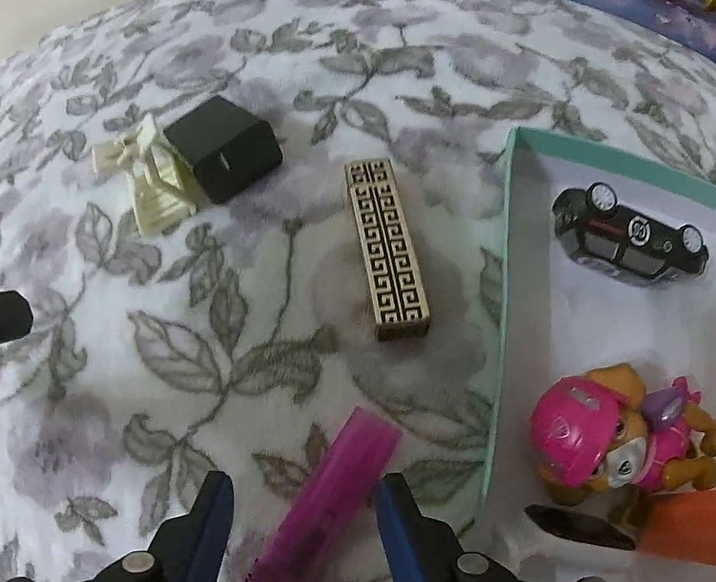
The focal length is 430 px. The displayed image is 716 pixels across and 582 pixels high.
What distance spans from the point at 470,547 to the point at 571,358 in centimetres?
8.1

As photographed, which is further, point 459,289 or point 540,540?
point 459,289

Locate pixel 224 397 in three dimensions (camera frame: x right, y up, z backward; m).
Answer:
(-0.052, -0.041, -0.157)

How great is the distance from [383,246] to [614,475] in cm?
11.6

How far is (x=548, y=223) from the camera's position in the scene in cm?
17.8

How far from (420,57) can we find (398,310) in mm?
174

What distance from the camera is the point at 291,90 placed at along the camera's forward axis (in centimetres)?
23.6

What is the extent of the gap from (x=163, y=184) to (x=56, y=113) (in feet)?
0.75

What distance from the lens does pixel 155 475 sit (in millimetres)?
144

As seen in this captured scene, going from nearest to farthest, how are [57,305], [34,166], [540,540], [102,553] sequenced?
[540,540] → [102,553] → [57,305] → [34,166]

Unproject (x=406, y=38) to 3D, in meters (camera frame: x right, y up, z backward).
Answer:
(0.039, 0.177, -0.257)

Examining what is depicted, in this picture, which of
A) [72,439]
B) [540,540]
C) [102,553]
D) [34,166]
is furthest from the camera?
[34,166]

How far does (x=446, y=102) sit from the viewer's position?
0.22 meters

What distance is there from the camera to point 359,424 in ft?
0.46

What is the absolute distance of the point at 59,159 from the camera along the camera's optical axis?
246 millimetres

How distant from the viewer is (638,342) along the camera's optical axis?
15.1 cm

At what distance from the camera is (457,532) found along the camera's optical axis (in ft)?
0.42

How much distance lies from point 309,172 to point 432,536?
0.17 metres

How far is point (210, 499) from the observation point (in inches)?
3.77

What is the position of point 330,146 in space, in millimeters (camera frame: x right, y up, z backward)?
(-12, 75, -212)

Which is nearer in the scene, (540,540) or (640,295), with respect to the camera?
(540,540)

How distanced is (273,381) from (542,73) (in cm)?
24.7

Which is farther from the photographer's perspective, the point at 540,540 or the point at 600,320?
the point at 600,320
